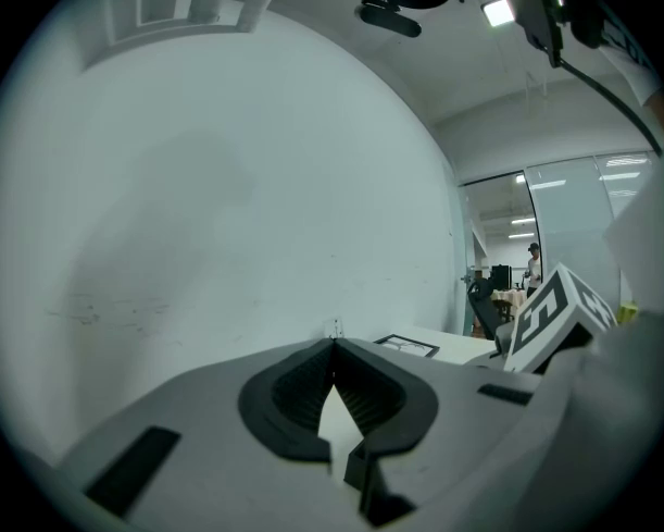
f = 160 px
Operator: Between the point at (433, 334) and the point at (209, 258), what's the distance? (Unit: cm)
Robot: 84.1cm
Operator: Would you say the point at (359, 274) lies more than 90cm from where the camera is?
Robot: no
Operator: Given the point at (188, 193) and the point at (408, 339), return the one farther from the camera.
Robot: the point at (408, 339)
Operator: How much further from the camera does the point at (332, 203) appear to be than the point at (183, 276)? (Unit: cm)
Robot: 21.5cm
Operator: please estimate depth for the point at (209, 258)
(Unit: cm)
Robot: 28.4cm
